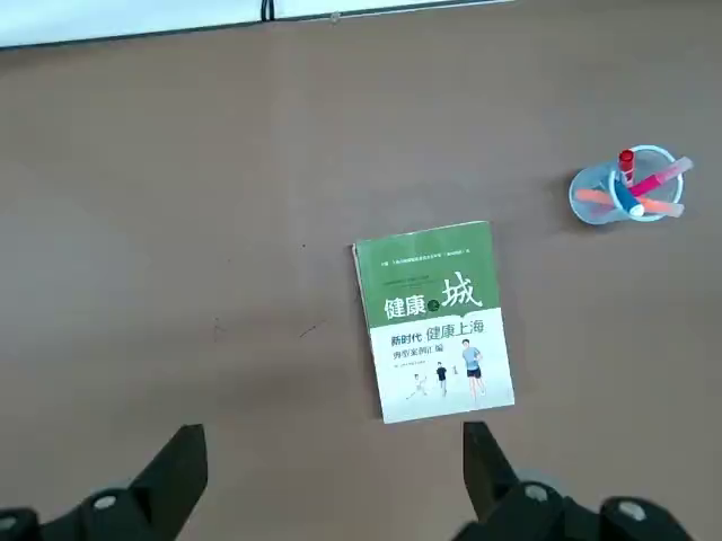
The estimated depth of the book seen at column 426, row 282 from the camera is 55.9cm.
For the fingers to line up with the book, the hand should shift 8.9cm right.
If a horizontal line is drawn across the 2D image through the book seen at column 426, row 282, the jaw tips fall below it.
